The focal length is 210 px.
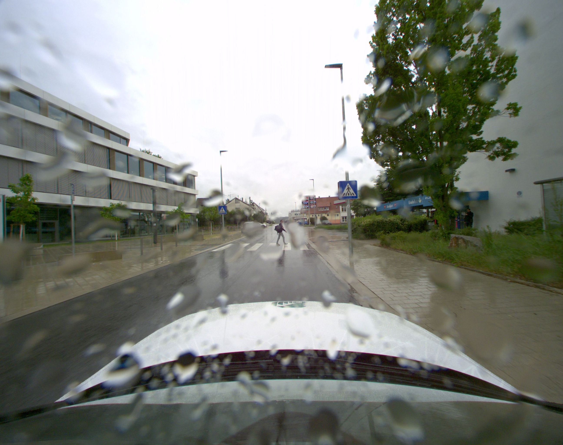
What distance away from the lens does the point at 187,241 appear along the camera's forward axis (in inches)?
748

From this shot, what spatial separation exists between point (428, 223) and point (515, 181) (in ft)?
16.0

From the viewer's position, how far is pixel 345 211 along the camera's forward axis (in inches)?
2896

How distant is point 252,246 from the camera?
1335 centimetres

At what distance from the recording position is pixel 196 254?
10529 mm

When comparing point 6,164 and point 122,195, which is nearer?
point 6,164

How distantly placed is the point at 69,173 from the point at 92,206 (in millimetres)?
4474

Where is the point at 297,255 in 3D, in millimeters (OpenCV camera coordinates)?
(542, 1494, 9210)

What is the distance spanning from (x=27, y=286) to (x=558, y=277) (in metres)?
12.0

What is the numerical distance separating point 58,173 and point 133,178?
29.2ft

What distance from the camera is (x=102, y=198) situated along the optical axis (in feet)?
94.8

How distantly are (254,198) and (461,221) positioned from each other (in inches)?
663

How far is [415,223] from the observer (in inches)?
601

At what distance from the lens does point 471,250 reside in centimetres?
607

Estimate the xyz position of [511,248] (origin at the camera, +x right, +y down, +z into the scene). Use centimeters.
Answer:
(565, 67, 527)

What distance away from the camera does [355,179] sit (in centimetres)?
875

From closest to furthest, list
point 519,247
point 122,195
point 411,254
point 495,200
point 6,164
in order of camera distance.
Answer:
1. point 519,247
2. point 411,254
3. point 495,200
4. point 6,164
5. point 122,195

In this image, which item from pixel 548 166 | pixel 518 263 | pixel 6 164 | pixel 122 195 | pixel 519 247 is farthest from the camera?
pixel 122 195

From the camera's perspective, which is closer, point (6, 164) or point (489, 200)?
point (489, 200)

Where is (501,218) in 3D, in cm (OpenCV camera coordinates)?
(1339, -15, 1306)

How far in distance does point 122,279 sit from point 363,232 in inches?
559

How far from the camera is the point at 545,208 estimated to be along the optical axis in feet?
17.0

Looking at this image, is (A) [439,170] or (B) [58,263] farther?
(A) [439,170]
